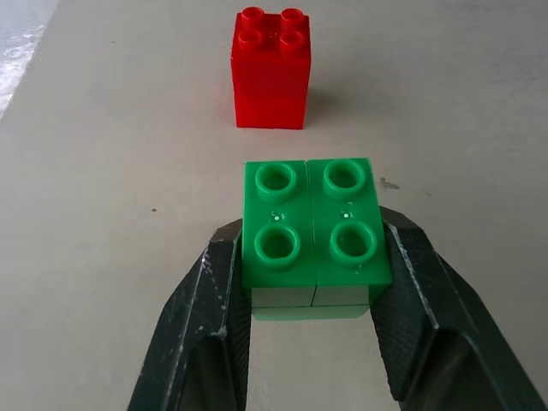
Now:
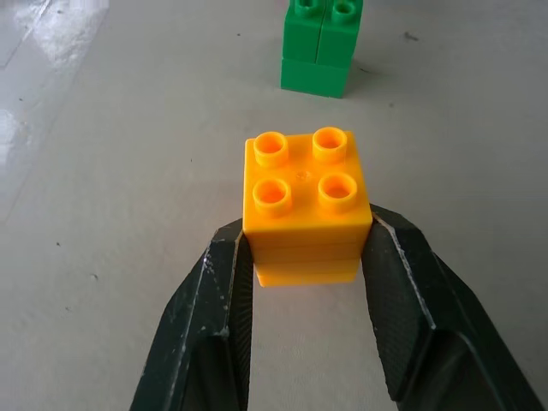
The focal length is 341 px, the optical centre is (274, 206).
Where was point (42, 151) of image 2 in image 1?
out of view
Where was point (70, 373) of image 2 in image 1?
out of view
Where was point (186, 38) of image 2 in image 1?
[92, 235]
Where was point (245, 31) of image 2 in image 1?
[176, 209]
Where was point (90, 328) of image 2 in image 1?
out of view
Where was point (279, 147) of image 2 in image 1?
moved
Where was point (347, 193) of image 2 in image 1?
moved
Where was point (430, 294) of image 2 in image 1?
on the gripper
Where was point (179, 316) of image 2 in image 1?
on the gripper
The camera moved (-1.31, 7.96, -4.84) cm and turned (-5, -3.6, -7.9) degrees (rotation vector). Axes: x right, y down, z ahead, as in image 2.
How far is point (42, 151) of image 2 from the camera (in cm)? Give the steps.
Same point in image 1: out of view, so can't triangulate
Estimated depth ≈ 14.5 cm
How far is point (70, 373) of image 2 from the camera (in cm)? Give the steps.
Same point in image 1: out of view, so can't triangulate
Estimated depth ≈ 10.9 cm
